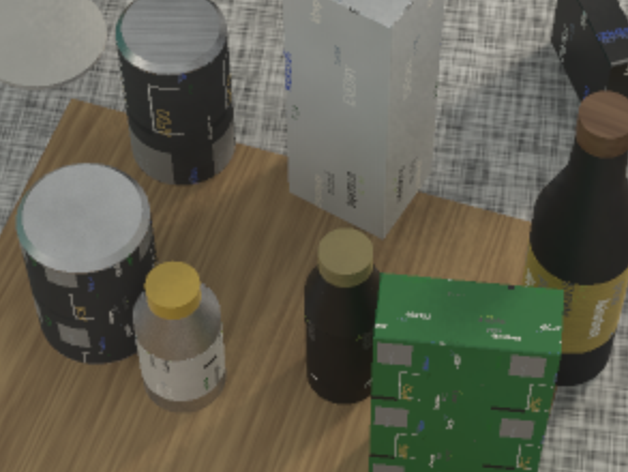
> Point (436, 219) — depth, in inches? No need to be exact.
47 inches
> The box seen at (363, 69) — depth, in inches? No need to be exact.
41 inches
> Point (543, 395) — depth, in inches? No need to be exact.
38 inches
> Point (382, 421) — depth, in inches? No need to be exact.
40 inches
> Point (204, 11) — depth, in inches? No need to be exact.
44 inches
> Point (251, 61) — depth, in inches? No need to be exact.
49 inches
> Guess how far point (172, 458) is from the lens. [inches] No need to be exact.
43 inches
